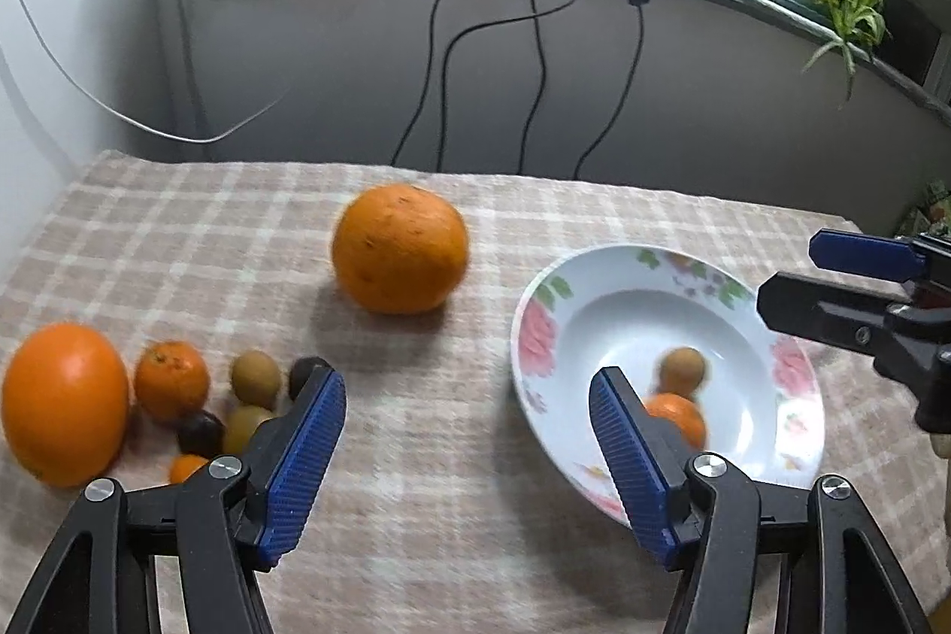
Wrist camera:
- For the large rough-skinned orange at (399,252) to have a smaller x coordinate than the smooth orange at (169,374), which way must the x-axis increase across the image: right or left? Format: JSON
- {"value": "left"}
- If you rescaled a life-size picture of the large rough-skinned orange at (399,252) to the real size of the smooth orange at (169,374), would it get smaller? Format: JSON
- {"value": "yes"}
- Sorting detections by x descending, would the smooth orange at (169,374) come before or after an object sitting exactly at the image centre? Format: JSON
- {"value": "after"}
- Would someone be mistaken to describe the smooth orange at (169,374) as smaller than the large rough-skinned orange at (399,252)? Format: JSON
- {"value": "no"}
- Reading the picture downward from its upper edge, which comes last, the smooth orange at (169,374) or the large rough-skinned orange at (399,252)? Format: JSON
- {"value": "the smooth orange"}
